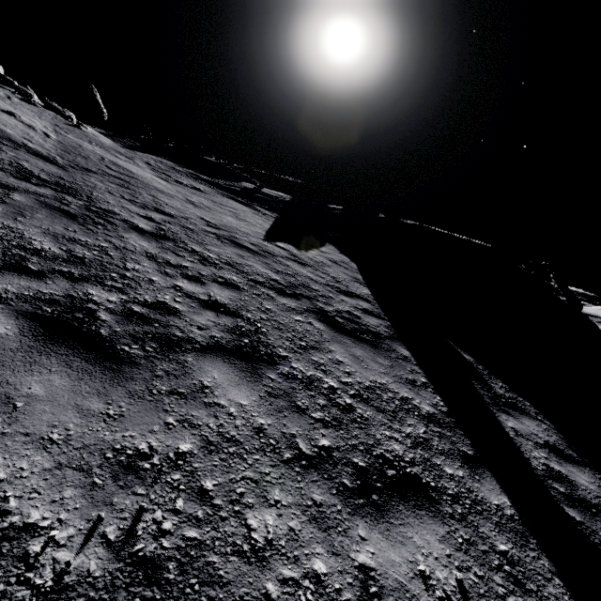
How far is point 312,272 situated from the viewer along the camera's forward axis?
8.78m

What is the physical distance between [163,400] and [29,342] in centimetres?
129

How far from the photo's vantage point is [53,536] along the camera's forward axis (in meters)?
1.58

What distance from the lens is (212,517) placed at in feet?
6.48

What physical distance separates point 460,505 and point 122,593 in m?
2.89

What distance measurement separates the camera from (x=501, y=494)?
3.32 metres

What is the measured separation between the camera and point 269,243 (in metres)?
9.99

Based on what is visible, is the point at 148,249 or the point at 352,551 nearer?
the point at 352,551

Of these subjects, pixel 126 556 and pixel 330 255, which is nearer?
pixel 126 556

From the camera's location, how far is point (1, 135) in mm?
8141

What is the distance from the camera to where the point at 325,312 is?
626 centimetres

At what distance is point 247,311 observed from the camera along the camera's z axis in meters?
4.90

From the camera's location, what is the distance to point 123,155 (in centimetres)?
1489

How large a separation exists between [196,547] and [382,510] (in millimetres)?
1538

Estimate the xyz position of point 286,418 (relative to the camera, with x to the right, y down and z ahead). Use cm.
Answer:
(-14, 120, 306)

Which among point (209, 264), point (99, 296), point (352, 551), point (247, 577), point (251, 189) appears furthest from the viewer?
point (251, 189)

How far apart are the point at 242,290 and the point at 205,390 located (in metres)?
2.84

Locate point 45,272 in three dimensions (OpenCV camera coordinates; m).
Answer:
(-3.12, -0.34, 3.68)

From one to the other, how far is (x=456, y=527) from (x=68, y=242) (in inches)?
239

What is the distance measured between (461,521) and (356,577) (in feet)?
4.47

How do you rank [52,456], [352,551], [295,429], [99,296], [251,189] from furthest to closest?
[251,189], [99,296], [295,429], [352,551], [52,456]

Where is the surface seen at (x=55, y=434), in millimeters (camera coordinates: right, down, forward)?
(-1671, 914, 2053)

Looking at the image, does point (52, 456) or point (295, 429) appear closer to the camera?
point (52, 456)
